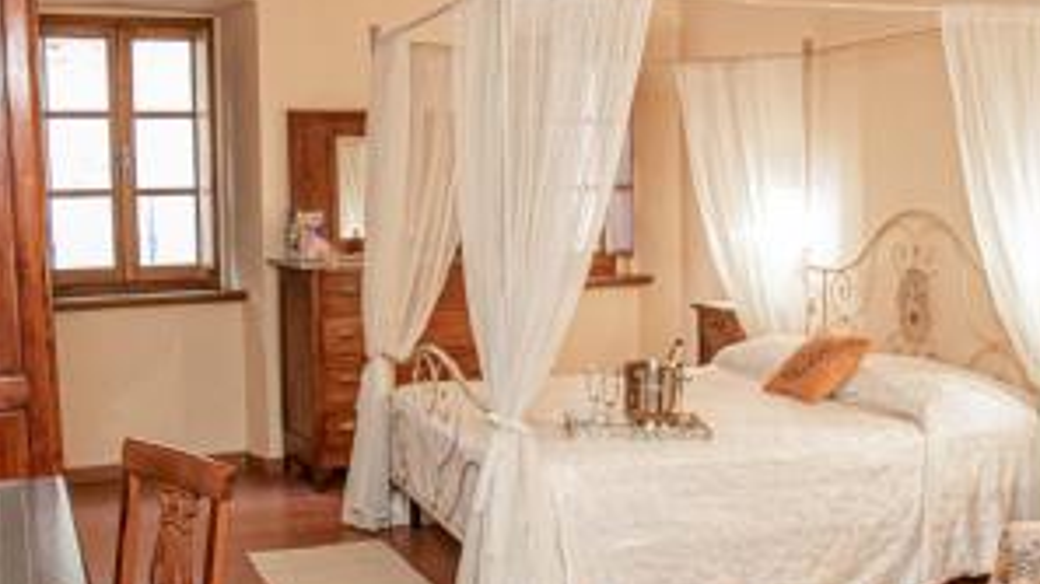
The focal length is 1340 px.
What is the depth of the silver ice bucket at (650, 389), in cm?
477.7
